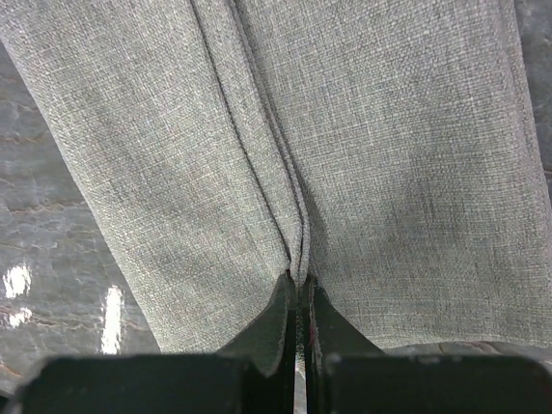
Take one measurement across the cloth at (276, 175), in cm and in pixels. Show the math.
True span ≈ 16.5 cm
Edges: (73, 175), (542, 175)
Apparent span = 542 - 73 = 469 px
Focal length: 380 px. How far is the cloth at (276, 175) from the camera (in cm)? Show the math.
Depth = focal length × true span / apparent span = 380 × 16.5 / 469 = 13.4 cm
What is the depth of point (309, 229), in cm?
13.8
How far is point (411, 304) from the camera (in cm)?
14.1
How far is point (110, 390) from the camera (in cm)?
3.3
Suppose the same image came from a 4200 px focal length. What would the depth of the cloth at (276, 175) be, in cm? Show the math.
Depth = focal length × true span / apparent span = 4200 × 16.5 / 469 = 147.8 cm
